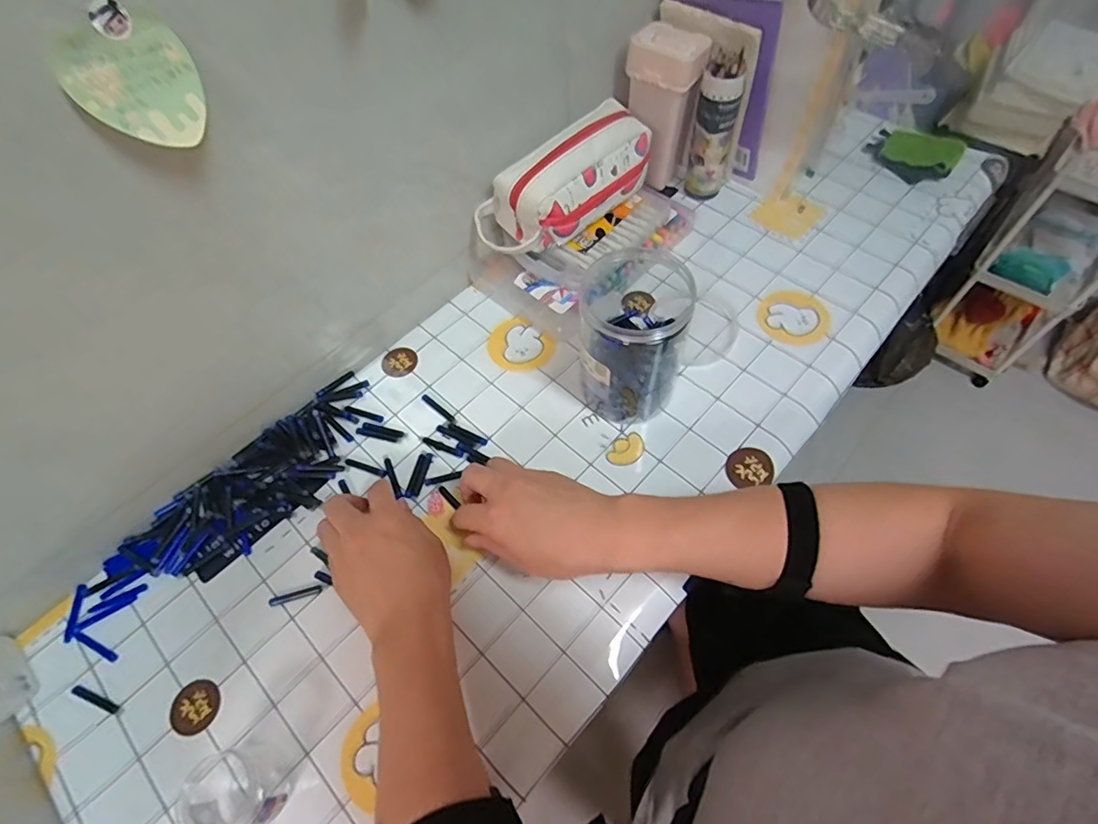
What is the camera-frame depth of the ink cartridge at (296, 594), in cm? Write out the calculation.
Edges: (268, 603), (323, 587)
Actual size across the view ≈ 5.2 cm
Size in the image = sqrt((323 - 268)^2 + (603 - 587)^2) = 57 px
Focal length ≈ 530 px
Depth = focal length * actual size / size in the image = 530 * 5.2 / 57 = 48.4 cm
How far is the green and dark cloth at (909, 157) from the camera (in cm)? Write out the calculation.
Edges: (863, 149), (956, 164)
Actual size across the view ≈ 12.6 cm
Size in the image = sqrt((956 - 863)^2 + (164 - 149)^2) = 94 px
Depth = focal length * actual size / size in the image = 530 * 12.6 / 94 = 71.0 cm
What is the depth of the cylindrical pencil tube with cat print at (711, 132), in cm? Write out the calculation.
Edges: (729, 51), (703, 200)
Actual size across the view ≈ 18.7 cm
Size in the image = sqrt((729 - 703)^2 + (200 - 51)^2) = 151 px
Depth = focal length * actual size / size in the image = 530 * 18.7 / 151 = 65.6 cm
